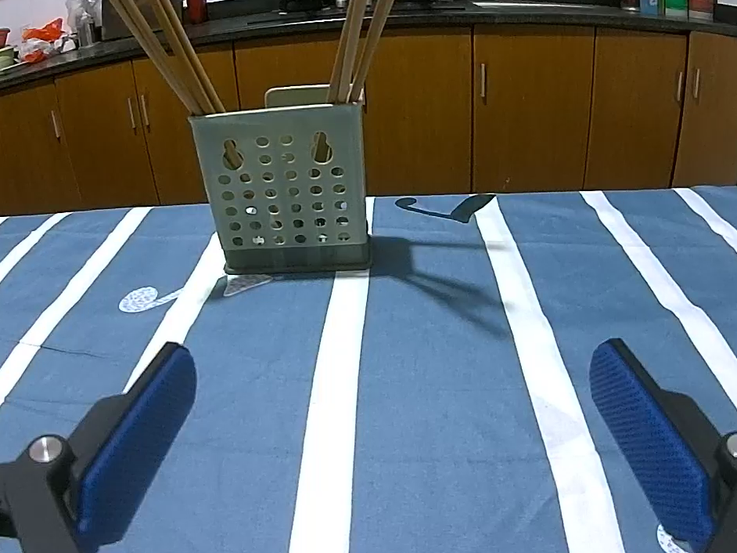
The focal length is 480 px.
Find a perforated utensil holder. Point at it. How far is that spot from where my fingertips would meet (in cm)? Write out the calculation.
Where the fingertips would meet: pixel (397, 346), depth ~ 12.9 cm
Perforated utensil holder: pixel (282, 171), depth ~ 36.4 cm
Ahead = object depth - fingertip depth = 36.4 - 12.9 = 23.5 cm
Right of the fingertips ~ -8.7 cm
Down from the fingertips ~ -6.9 cm
Total distance = sqrt(ahead**2 + right**2 + down**2) = sqrt(23.5**2 + (-8.7)**2 + (-6.9)**2) = 26.0 cm
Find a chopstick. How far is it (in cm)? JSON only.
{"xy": [360, 76], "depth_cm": 33.3}
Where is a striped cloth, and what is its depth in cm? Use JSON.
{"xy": [395, 507], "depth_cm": 20.8}
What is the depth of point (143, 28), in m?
0.292
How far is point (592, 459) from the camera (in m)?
0.222
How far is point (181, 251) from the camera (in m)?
0.441
